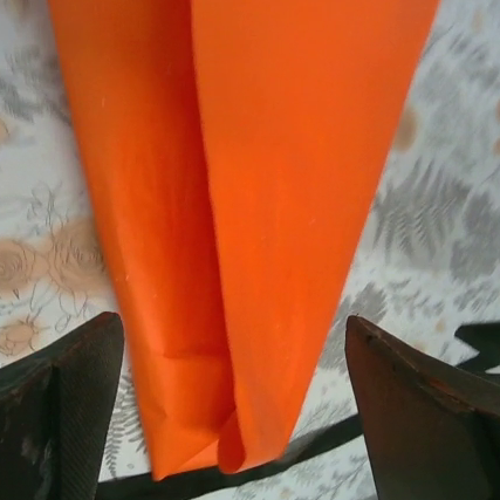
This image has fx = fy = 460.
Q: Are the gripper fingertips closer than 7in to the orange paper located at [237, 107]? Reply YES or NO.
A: YES.
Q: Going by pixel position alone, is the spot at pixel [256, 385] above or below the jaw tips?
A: Below.
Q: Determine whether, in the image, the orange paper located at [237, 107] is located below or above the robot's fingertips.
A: Above.
